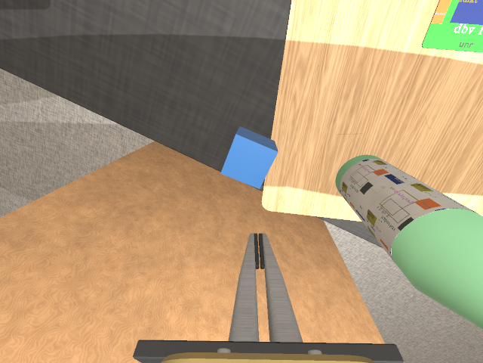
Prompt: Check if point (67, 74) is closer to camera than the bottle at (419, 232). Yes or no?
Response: No.

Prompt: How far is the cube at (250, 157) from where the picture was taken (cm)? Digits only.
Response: 20.0

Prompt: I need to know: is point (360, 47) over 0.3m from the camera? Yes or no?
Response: No.

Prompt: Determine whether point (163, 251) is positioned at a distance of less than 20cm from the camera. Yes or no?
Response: No.

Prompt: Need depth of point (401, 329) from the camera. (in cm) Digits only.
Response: 184.2

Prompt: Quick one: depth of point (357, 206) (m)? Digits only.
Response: 0.196

